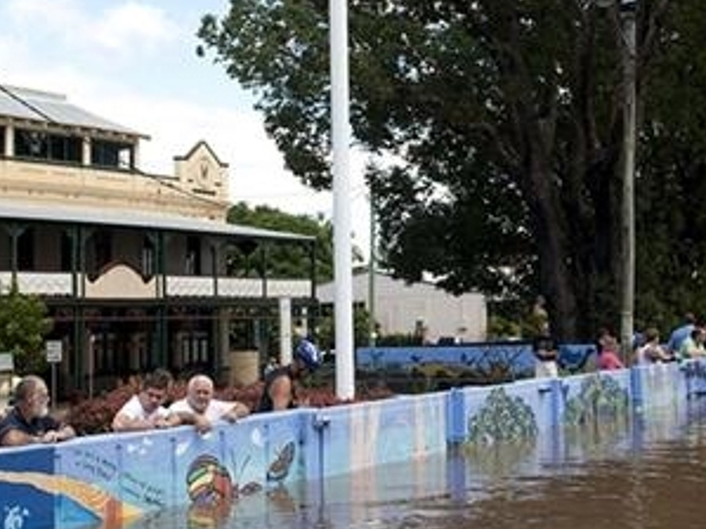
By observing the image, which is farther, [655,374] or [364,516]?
[655,374]

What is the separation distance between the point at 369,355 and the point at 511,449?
2311 cm

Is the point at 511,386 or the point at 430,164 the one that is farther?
the point at 430,164

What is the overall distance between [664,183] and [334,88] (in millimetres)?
27790

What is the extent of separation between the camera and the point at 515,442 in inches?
734

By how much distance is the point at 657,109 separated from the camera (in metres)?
39.9

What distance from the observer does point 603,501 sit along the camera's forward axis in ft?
41.5

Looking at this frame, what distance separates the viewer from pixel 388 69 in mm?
38153

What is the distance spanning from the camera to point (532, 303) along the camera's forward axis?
5023cm

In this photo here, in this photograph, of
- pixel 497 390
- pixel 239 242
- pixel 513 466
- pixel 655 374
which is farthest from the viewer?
pixel 239 242

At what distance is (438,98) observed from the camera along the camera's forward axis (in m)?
38.5

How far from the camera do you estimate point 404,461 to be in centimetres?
1644

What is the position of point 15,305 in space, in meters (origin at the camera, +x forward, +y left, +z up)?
(36.09, 8.77, -1.08)

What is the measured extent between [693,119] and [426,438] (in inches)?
1001

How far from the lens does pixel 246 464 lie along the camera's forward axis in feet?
44.6

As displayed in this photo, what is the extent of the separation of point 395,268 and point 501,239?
159 inches

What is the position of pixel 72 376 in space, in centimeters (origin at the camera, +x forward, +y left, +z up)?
(4331, 879, -352)

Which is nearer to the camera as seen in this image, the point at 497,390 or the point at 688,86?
the point at 497,390

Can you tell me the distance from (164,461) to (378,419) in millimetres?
4116

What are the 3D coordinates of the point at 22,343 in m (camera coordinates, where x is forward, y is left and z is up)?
(35.97, 8.57, -2.06)

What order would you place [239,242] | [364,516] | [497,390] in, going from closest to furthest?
[364,516]
[497,390]
[239,242]

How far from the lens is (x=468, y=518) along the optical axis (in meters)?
11.8

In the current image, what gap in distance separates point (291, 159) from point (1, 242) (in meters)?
9.47
